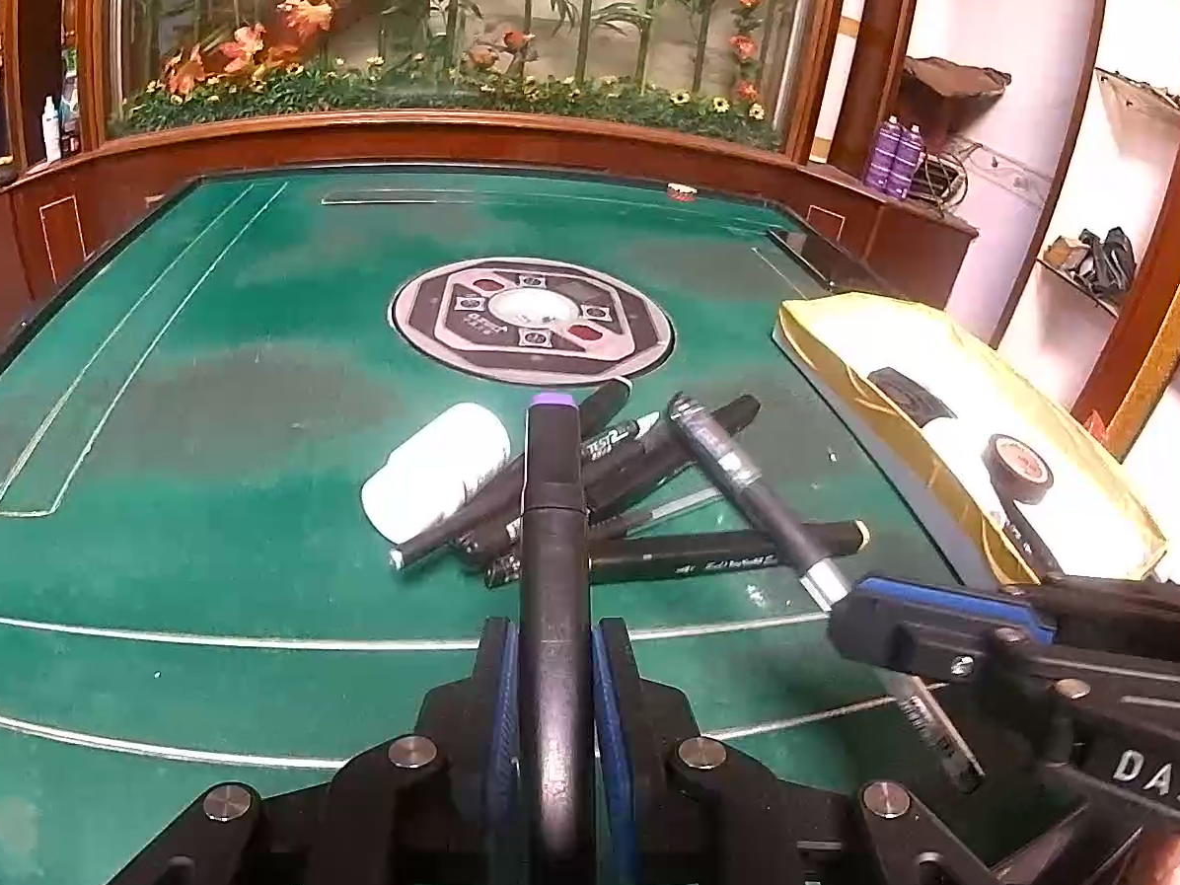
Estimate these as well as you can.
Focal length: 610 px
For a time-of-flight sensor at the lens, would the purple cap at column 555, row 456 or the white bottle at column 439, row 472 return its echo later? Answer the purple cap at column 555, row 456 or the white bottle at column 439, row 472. The white bottle.
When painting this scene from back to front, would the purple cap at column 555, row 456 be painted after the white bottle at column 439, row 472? Yes.
